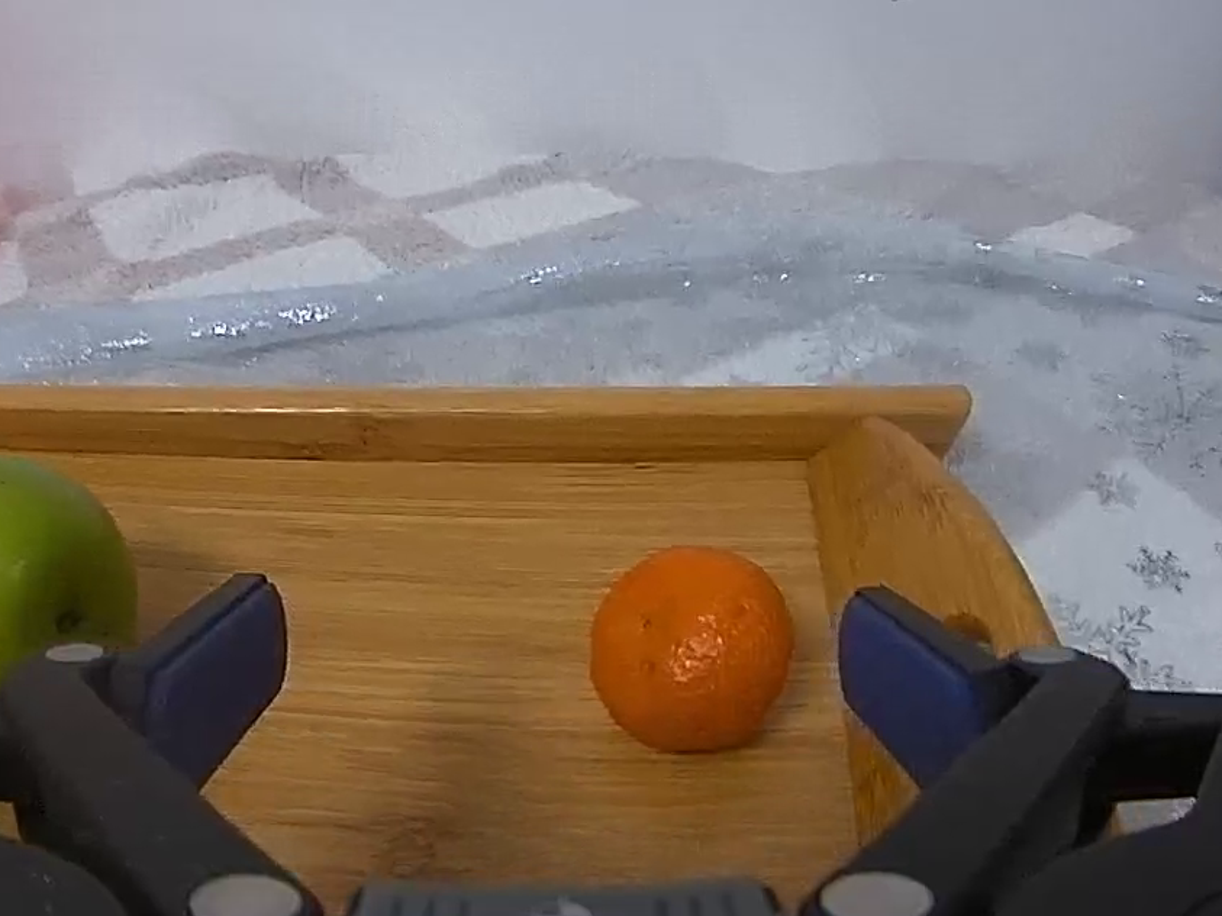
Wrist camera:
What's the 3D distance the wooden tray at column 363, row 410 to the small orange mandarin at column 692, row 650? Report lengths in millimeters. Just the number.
125
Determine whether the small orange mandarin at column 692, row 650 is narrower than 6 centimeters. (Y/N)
Y
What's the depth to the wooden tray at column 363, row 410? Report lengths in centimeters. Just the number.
28.2
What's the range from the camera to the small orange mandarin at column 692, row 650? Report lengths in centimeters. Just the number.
19.0
